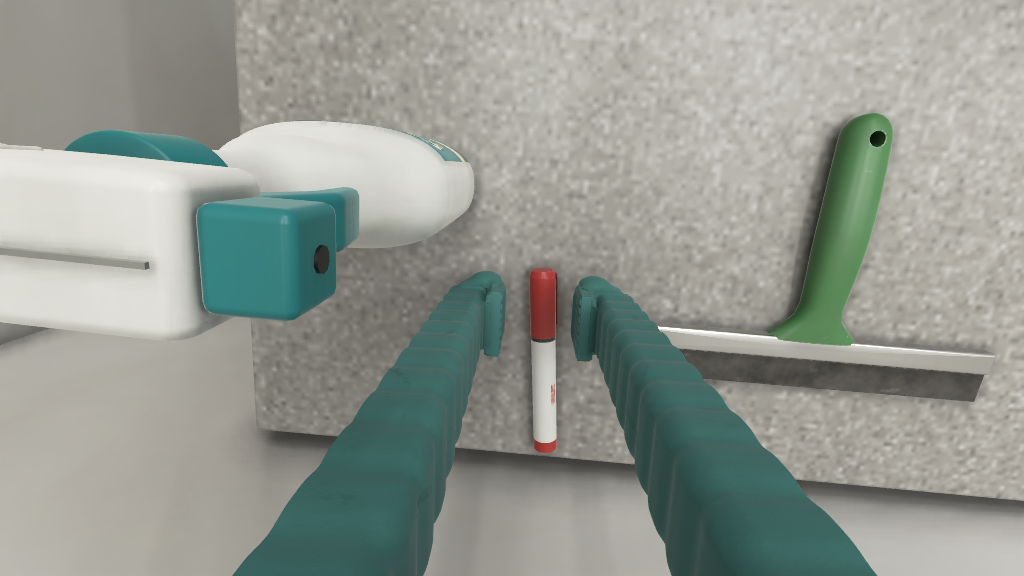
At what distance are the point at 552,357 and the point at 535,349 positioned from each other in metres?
0.01

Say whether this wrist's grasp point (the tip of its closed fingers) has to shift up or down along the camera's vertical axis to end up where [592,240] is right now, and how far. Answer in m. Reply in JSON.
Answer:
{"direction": "up", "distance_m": 0.049}

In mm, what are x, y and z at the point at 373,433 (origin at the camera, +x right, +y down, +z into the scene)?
(-31, 33, 109)

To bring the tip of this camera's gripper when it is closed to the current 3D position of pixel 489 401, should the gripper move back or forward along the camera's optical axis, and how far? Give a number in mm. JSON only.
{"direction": "forward", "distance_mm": 60}

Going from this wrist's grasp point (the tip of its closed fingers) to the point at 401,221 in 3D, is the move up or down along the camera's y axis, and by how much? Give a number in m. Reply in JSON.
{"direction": "up", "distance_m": 0.044}

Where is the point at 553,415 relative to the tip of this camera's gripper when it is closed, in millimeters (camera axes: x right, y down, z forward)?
(13, 76, 45)

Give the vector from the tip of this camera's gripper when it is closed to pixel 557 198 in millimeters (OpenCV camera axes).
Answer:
(14, -76, 22)

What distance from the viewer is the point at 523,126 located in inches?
12.34

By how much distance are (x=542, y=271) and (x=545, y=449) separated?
13.2 cm

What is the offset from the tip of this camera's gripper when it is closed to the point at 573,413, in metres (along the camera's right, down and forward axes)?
(0.030, 0.078, 0.060)

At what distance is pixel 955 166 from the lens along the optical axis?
31.0 cm

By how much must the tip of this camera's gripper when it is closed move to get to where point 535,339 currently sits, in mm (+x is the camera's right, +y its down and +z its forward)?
(0, 20, 30)

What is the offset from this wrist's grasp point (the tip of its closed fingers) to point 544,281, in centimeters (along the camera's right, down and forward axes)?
(0.5, -2.0, 1.8)

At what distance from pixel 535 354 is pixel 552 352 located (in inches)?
0.47

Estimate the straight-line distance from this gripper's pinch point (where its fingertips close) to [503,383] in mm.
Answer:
82

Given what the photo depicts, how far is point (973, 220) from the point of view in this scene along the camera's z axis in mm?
317

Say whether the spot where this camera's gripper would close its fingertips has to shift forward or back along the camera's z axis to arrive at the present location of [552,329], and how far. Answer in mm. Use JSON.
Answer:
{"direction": "forward", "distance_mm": 28}

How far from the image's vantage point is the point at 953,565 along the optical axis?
31.3 cm

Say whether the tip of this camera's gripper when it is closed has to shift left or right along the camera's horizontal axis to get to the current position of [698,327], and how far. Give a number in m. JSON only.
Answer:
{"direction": "right", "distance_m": 0.112}

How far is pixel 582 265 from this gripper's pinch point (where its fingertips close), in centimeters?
5.6
